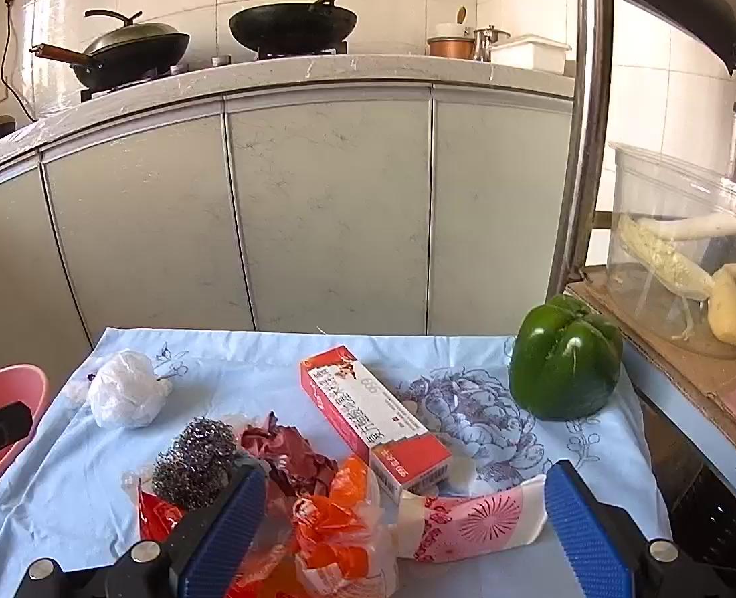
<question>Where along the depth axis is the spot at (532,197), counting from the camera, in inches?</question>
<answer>approx. 35.5 in</answer>
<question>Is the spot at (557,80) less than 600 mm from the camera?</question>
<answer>no</answer>
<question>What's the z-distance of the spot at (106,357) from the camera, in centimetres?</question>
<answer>approx. 37.5 cm</answer>
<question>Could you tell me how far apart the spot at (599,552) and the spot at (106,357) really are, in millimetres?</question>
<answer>approx. 454 mm</answer>
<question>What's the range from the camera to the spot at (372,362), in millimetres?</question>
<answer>approx. 346 mm</answer>
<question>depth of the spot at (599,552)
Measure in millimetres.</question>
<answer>approx. 66 mm</answer>
